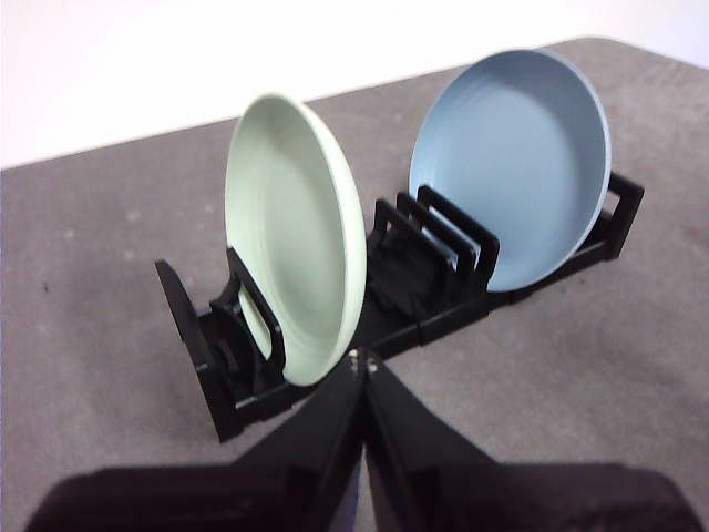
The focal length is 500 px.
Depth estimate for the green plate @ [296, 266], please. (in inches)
~15 inches
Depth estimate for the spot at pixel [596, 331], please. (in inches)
~17 inches
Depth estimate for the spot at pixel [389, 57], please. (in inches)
~34 inches
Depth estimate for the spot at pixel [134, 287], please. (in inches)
~19 inches
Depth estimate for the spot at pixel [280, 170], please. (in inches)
~15 inches
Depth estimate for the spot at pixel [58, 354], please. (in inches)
~16 inches
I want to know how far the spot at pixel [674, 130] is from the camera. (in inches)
~28 inches
